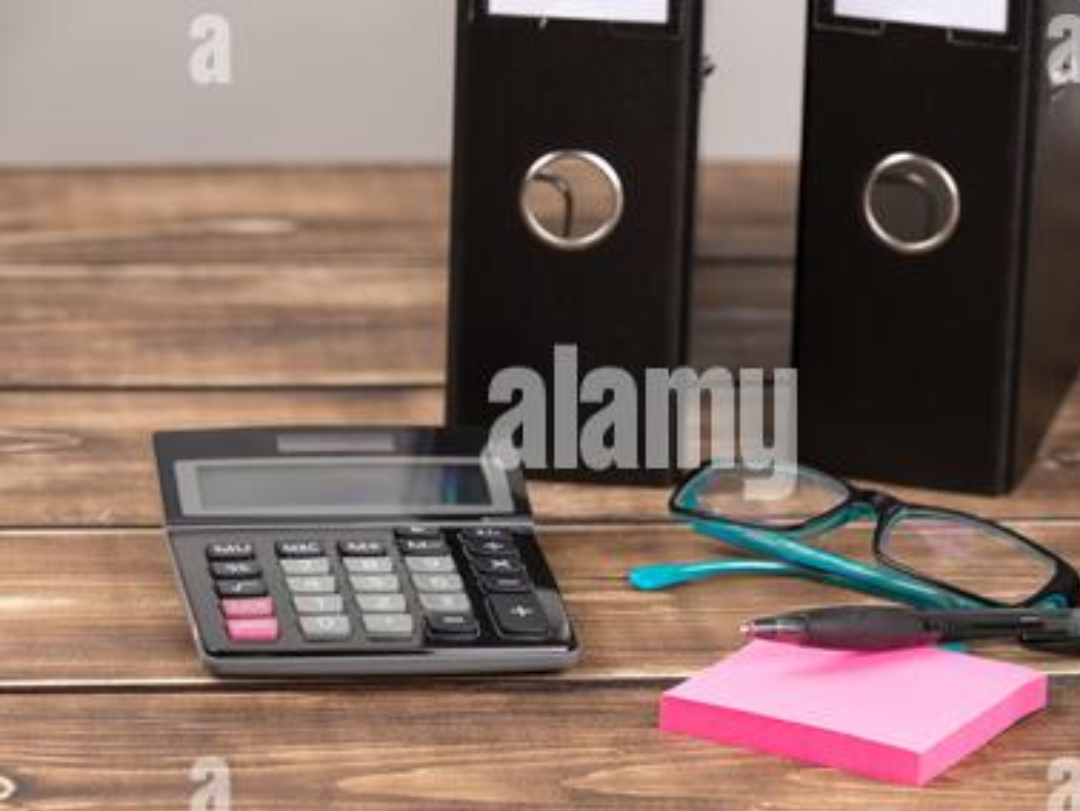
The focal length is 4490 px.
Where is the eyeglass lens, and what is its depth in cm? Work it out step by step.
Pixel: (764, 495)
Endpoints: (681, 495), (847, 498)
Span in pixels = sqrt((847 - 681)^2 + (498 - 495)^2) = 166 px
True span: about 5.2 cm
Depth = focal length * true span / span in pixels = 4490 * 5.2 / 166 = 140.7 cm
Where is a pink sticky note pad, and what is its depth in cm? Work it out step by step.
Pixel: (855, 706)
Endpoints: (661, 706), (1041, 709)
Span in pixels = sqrt((1041 - 661)^2 + (709 - 706)^2) = 380 px
True span: about 10.4 cm
Depth = focal length * true span / span in pixels = 4490 * 10.4 / 380 = 122.9 cm
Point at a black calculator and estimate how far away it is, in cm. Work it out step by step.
Pixel: (358, 555)
Endpoints: (167, 515), (561, 598)
Span in pixels = sqrt((561 - 167)^2 + (598 - 515)^2) = 403 px
True span: about 11.7 cm
Depth = focal length * true span / span in pixels = 4490 * 11.7 / 403 = 130.4 cm
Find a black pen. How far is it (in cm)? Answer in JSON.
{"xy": [967, 629], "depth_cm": 127.7}
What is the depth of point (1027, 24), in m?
1.371
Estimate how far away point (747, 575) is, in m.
1.357
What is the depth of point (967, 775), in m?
1.218
